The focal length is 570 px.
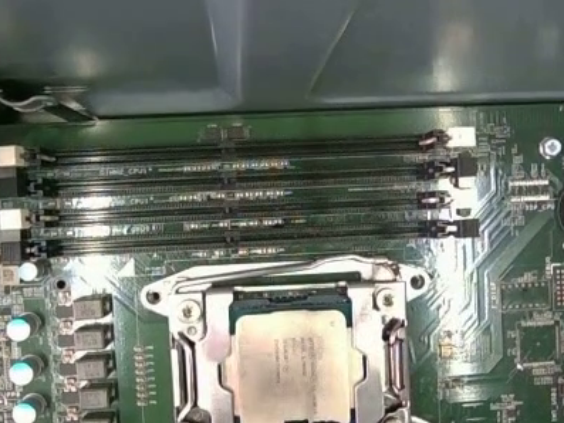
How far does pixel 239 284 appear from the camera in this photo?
0.196m

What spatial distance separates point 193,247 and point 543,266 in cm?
12.8

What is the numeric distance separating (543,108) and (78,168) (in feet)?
0.550

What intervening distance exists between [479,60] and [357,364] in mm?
106

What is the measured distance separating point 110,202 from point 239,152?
48 mm

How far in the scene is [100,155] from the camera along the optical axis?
0.636 feet

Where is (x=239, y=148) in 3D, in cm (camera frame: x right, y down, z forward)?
(-1.5, -2.2, 19.8)

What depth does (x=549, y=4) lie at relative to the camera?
0.113 meters

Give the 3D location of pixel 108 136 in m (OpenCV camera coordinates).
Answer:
(-0.060, -0.026, 0.195)

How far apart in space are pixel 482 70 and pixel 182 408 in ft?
0.480

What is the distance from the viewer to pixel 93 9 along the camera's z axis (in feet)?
0.352

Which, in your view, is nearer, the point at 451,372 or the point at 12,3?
the point at 12,3

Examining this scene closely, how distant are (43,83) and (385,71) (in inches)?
3.88

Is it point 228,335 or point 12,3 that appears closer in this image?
point 12,3

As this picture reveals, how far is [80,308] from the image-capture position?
0.189 meters

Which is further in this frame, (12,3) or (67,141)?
(67,141)

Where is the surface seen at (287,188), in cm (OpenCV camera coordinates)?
(0.2, -0.8, 19.9)

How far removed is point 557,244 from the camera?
0.208 metres

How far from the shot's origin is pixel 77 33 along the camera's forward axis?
0.120 metres

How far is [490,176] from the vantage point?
206mm

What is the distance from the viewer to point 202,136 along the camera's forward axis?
197 mm
